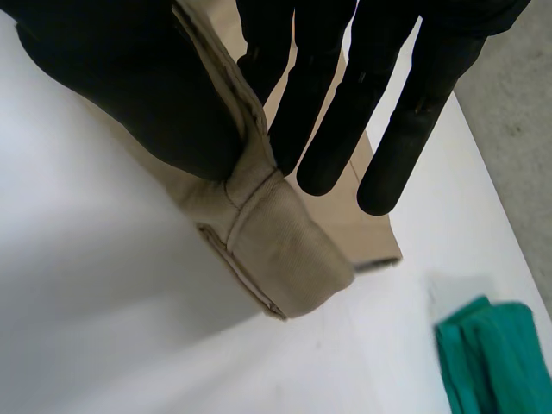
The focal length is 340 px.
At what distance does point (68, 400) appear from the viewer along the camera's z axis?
7.78 inches

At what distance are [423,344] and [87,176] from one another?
0.396 meters

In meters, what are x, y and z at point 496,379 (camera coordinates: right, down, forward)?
(0.246, 0.193, 0.371)

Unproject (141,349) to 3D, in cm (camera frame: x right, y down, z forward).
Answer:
(-8.9, 9.8, 22.7)

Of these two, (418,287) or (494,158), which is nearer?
(418,287)

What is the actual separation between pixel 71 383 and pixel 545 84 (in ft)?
2.692

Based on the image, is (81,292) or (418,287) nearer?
(81,292)

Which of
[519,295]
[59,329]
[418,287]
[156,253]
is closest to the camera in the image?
[59,329]

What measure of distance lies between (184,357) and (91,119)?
0.614 feet

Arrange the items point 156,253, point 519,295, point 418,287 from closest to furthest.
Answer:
point 156,253, point 418,287, point 519,295

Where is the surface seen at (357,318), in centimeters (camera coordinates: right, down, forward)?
(8.8, 11.9, 35.2)

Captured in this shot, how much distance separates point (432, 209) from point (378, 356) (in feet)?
0.843

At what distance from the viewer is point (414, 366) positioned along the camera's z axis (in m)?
0.380

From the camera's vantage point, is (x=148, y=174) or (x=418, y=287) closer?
(x=148, y=174)

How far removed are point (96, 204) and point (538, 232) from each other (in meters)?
0.778

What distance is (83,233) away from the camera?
22.7cm

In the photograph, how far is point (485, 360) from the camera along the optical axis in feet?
1.243

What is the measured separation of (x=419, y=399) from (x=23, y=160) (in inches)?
16.97

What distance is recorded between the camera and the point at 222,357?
25.8 cm

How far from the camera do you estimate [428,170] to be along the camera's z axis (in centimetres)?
54.1

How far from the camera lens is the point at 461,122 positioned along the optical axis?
2.331ft

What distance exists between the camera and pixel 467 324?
1.280ft

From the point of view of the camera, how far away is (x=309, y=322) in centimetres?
31.5
